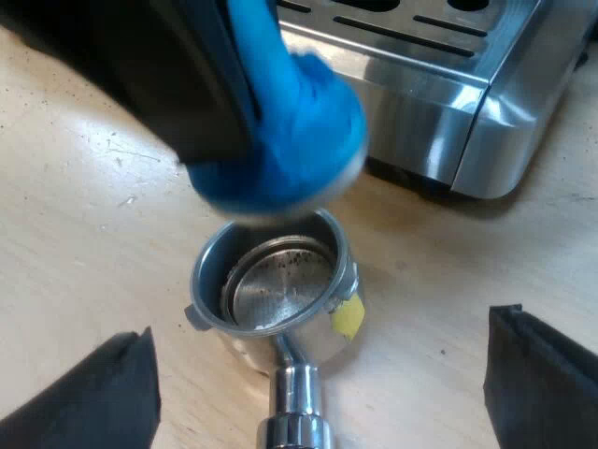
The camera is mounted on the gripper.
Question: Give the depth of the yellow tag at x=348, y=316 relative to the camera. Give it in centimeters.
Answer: 19.8 cm

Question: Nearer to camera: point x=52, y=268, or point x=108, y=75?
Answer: point x=108, y=75

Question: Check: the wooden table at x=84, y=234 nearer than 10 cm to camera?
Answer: no

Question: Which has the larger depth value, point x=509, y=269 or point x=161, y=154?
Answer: point x=161, y=154

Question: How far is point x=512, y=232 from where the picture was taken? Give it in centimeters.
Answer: 25.7 cm

